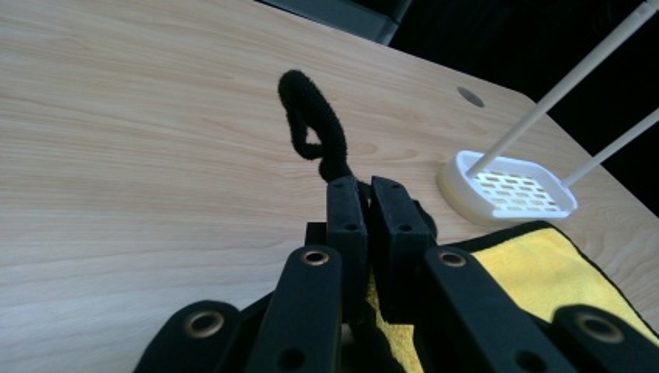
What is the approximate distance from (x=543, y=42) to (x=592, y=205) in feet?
3.900

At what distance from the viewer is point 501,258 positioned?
24.6 cm

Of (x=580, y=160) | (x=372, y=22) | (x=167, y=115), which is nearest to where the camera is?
(x=167, y=115)

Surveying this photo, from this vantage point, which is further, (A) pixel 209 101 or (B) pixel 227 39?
(B) pixel 227 39

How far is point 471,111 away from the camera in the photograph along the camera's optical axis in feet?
1.544

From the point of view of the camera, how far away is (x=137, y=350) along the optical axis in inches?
4.97

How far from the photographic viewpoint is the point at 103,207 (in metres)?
0.156

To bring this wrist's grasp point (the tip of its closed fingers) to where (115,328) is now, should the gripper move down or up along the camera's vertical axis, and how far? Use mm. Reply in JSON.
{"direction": "down", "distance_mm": 47}

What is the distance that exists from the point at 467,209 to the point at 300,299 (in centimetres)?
24.5

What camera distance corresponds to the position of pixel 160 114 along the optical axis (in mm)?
211

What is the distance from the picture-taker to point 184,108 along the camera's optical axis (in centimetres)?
22.4

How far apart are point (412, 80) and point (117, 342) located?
427mm

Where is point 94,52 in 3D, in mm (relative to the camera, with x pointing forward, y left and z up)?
(223, 157, 90)

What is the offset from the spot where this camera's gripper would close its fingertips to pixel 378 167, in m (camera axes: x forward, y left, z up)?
(0.161, -0.030, 0.024)

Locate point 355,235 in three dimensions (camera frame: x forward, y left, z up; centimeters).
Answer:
(7.5, -0.6, -1.1)

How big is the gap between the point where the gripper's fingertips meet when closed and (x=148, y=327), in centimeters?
9.6

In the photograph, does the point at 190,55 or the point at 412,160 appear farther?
the point at 412,160

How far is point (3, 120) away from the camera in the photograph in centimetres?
16.4

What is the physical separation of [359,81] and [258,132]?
17.6 centimetres

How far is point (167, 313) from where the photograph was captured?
0.455 feet

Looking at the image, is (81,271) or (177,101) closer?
(81,271)

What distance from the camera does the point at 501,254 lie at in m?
0.250

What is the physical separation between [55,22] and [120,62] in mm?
51

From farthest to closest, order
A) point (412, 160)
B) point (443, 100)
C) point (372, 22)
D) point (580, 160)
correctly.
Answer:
1. point (372, 22)
2. point (580, 160)
3. point (443, 100)
4. point (412, 160)

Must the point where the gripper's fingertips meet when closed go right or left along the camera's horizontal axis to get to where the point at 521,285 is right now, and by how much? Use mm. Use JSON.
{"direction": "right", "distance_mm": 125}

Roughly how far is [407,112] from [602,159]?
0.192 metres

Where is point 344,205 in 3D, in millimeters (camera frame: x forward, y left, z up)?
(85, -4, -5)
